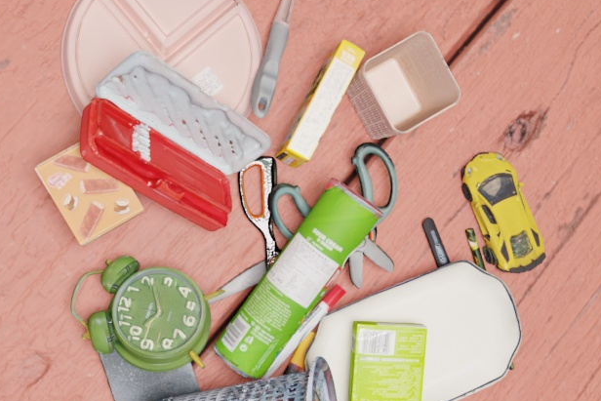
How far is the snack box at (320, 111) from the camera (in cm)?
102.0
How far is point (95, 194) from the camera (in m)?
0.93
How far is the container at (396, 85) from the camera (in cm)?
102.6
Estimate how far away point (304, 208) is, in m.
1.03
